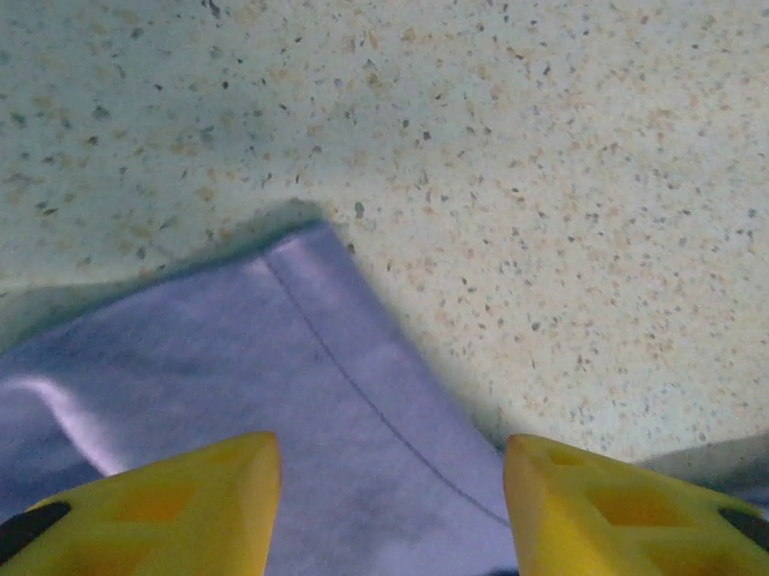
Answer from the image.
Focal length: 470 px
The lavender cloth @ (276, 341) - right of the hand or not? no
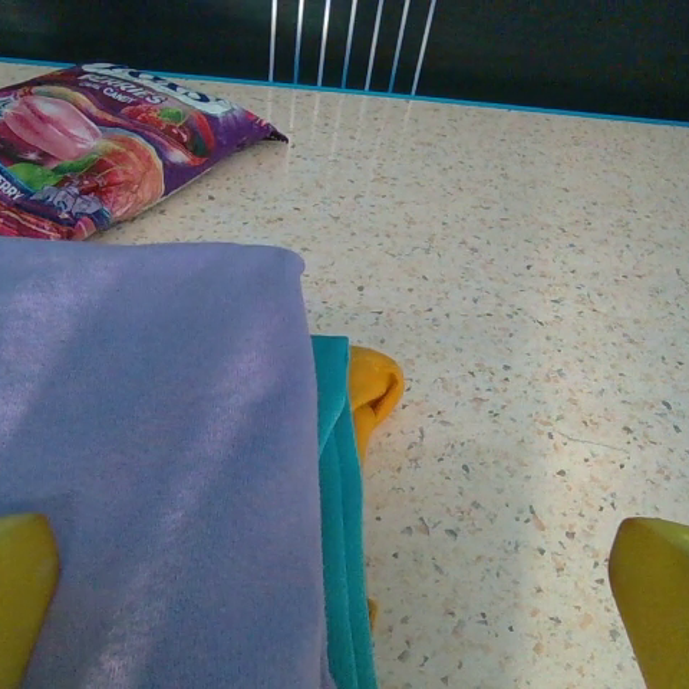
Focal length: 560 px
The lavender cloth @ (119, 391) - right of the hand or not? no
